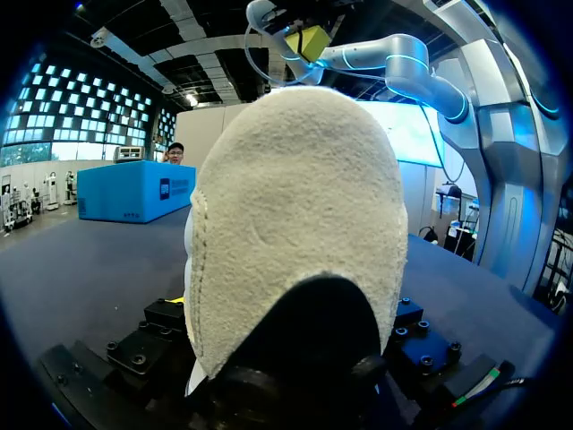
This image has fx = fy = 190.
Q1. For this image, is the camera closer to the surface at (315,107) or not, when compared with the surface at (200,131)? Yes or no?
A1. yes

Q2. Judging by depth only, is the surface at (442,174) nearer to the viewer than the surface at (176,95)? Yes or no?
A2. yes

Q3. which of the surface at (404,216) and the surface at (153,193) does the camera see from farther away
A3. surface at (153,193)

